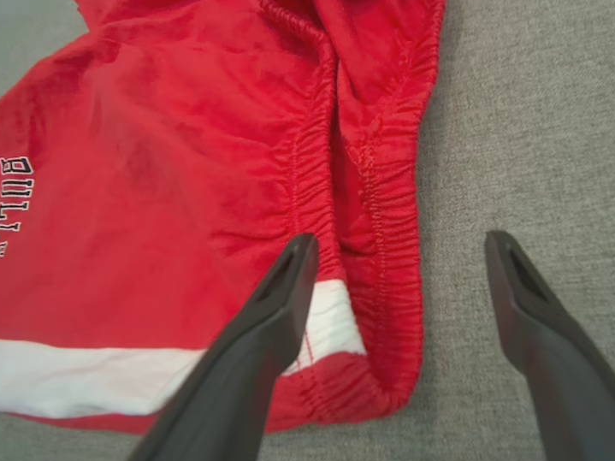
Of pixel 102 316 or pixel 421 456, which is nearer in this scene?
pixel 421 456

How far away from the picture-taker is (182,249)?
0.17 metres

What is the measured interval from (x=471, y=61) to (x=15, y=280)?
8.74 inches

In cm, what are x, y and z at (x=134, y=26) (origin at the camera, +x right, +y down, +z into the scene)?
(-8.7, -10.4, 22.4)

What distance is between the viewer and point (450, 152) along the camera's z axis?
0.431 ft

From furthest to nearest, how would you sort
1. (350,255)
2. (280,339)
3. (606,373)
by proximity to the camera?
(350,255)
(280,339)
(606,373)

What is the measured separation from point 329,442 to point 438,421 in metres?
0.03

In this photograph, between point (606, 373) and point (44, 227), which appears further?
point (44, 227)

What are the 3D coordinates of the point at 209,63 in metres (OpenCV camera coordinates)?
(-0.042, -0.073, 0.189)

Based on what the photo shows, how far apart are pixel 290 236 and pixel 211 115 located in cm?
6.6

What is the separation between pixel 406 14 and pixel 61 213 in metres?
0.18

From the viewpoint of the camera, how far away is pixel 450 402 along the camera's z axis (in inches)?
4.43

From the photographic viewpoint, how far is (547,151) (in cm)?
11.5

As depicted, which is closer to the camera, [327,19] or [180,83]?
[327,19]

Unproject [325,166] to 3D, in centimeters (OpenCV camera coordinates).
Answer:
(0.6, -2.1, 13.5)

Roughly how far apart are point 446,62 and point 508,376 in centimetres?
10.6

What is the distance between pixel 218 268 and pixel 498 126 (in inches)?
4.02

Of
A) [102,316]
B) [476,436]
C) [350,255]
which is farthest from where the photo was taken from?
[102,316]

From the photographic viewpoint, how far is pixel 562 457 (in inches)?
2.43

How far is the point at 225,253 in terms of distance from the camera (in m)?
0.14

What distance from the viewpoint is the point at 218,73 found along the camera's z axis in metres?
0.18

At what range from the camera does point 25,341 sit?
199 mm

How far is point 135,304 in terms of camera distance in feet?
0.57
